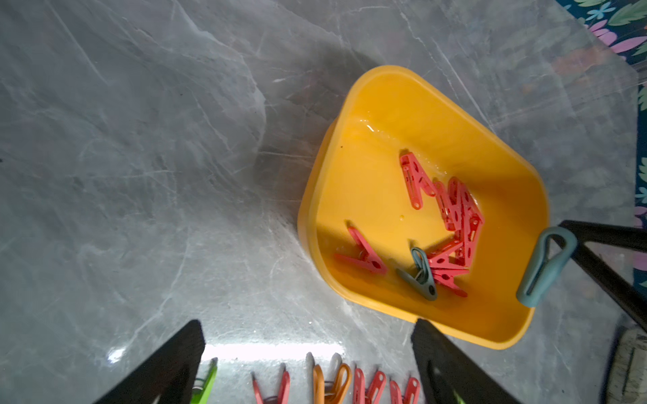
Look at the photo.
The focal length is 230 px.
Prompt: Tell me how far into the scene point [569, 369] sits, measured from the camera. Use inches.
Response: Approximately 13.5 in

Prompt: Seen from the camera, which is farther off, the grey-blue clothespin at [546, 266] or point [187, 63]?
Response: Point [187, 63]

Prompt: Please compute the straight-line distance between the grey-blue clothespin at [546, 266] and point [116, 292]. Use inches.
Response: Approximately 11.4 in

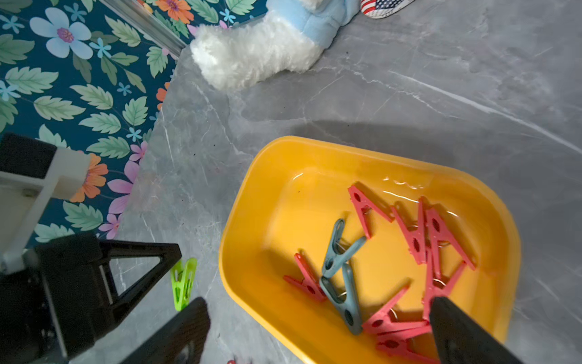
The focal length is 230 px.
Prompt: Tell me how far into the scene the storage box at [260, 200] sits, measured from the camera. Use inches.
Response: Approximately 11.0 in

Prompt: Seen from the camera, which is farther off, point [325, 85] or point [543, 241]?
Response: Point [325, 85]

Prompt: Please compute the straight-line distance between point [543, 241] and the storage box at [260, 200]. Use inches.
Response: Approximately 10.4 in

